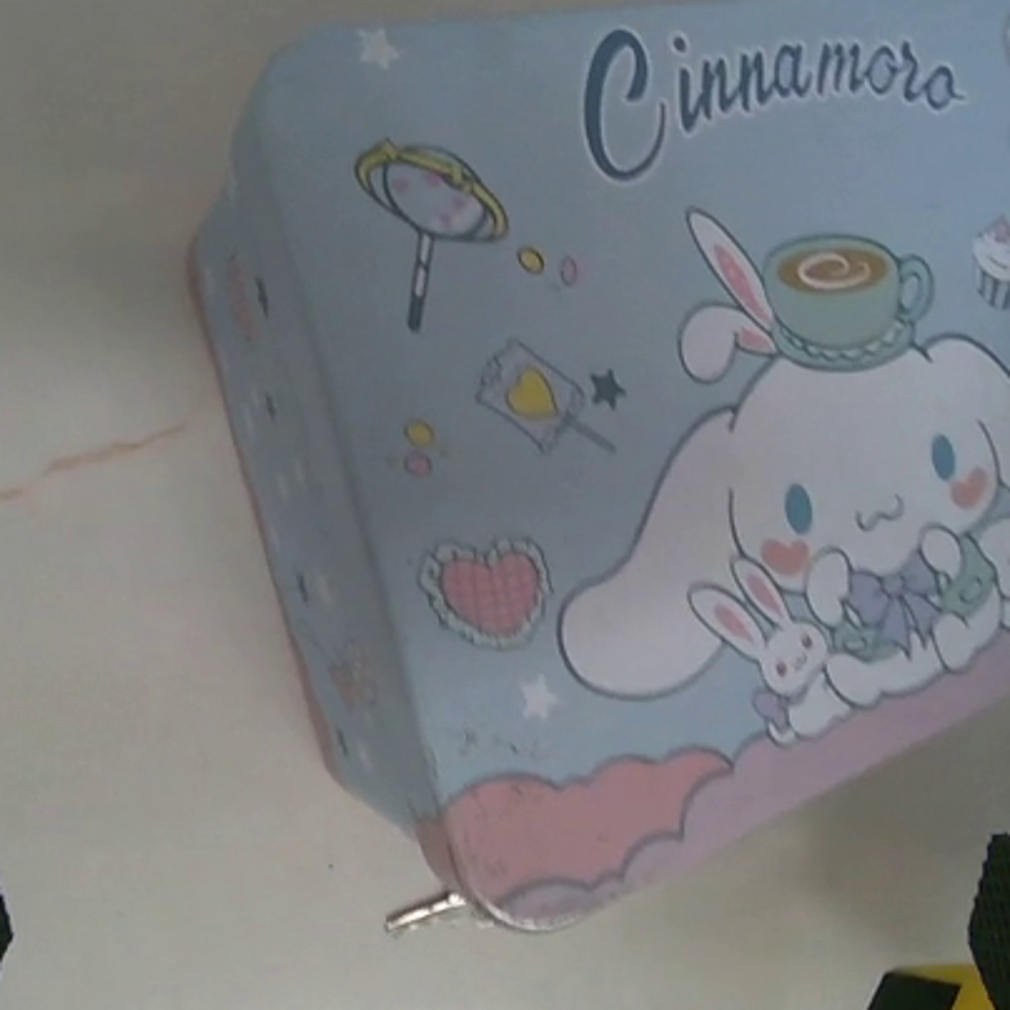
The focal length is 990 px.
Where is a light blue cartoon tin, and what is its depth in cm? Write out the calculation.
Location: (690, 372)
Opposite edges: (612, 11), (775, 812)
Size in pixels = sqrt((775 - 612)**2 + (812 - 11)**2) = 817 px
Actual size ~ 12.6 cm
Distance = focal length * actual size / size in pixels = 990 * 12.6 / 817 = 15.3 cm
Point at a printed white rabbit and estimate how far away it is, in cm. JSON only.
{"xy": [795, 700], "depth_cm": 15.9}
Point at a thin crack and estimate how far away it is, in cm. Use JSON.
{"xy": [116, 449], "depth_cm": 18.9}
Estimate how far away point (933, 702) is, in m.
0.171
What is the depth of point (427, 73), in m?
0.134
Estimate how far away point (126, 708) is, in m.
0.188
